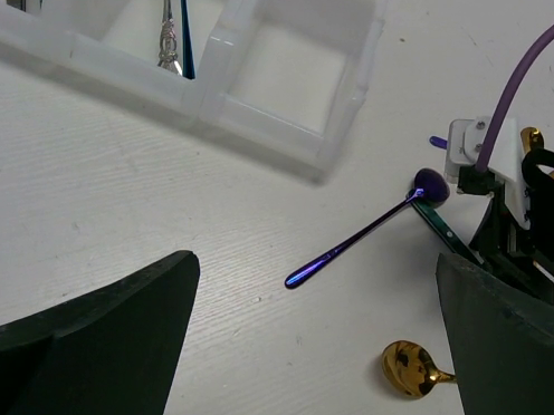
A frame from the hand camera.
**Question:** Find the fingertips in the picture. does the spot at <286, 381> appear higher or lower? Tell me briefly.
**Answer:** The spot at <286, 381> is lower in the picture.

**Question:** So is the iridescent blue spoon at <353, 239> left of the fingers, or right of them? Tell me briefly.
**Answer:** For the iridescent blue spoon at <353, 239>, it's right.

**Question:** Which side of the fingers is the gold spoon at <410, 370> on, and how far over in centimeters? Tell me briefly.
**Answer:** Should be 6.7 centimetres right.

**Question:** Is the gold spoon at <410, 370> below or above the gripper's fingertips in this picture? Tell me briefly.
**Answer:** In the picture, the gold spoon at <410, 370> is below the gripper's fingertips.

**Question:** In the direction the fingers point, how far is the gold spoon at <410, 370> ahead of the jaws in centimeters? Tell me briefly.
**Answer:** Approximately 3.9 centimetres.

